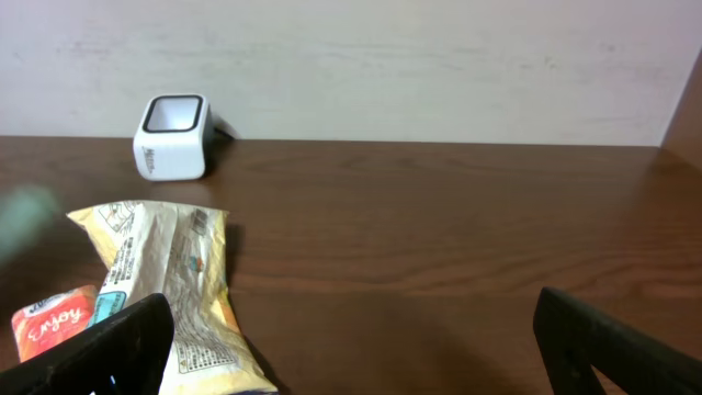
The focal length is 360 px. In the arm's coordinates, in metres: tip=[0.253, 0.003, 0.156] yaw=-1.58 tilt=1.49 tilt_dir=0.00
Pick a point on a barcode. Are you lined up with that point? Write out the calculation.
Barcode: at (199, 215)
Spot straight below the gripper: below the image
Offset right in the image ~ -0.137 m
Offset up in the image ~ 0.206 m
Image right, in the arm's axes = (cos(yaw), sin(yaw)) = (cos(-1.58), sin(-1.58)) = (-0.009, -1.000)
Image up, in the arm's axes = (-sin(yaw), cos(yaw)) = (1.000, -0.009)
Move = offset right * image right + offset up * image up = -0.137 * (-0.009, -1.000) + 0.206 * (1.000, -0.009) = (0.207, 0.135) m
New position = tip + move = (0.253, 0.003) + (0.207, 0.135) = (0.460, 0.138) m
Distance to move = sqrt(0.207**2 + 0.135**2) = 0.247 m
Lined up (within 0.02 m)? 0.247 >= 0.02, so no
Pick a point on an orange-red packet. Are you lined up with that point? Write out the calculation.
Orange-red packet: at (52, 319)
Spot straight below the gripper: below the image
Offset right in the image ~ -0.199 m
Offset up in the image ~ 0.097 m
Image right, in the arm's axes = (cos(yaw), sin(yaw)) = (cos(-1.58), sin(-1.58)) = (-0.009, -1.000)
Image up, in the arm's axes = (-sin(yaw), cos(yaw)) = (1.000, -0.009)
Move = offset right * image right + offset up * image up = -0.199 * (-0.009, -1.000) + 0.097 * (1.000, -0.009) = (0.099, 0.198) m
New position = tip + move = (0.253, 0.003) + (0.099, 0.198) = (0.352, 0.201) m
Distance to move = sqrt(0.099**2 + 0.198**2) = 0.221 m
Lined up (within 0.02 m)? 0.221 >= 0.02, so no
